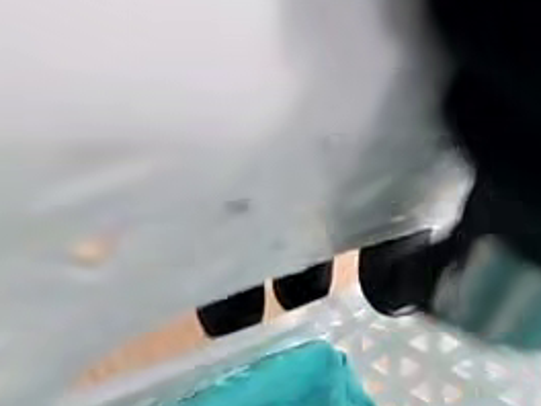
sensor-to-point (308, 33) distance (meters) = 0.053
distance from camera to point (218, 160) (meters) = 0.057
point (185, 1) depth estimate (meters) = 0.043
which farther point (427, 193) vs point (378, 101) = point (427, 193)
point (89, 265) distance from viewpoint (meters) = 0.061
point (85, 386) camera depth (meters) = 0.094
